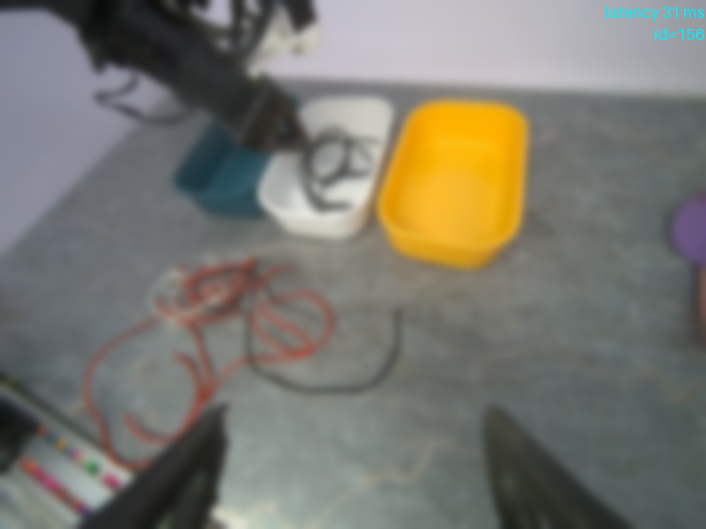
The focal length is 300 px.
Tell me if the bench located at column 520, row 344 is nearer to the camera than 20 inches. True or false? True
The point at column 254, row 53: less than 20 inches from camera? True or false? True
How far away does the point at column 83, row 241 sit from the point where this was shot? 20.9 inches
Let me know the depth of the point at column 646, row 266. 13.5 inches
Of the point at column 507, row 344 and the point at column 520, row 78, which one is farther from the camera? The point at column 520, row 78
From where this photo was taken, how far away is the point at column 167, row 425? 13.7 inches
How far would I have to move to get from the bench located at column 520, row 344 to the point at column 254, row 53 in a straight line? 15.2 inches
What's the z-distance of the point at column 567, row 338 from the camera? 12.6 inches
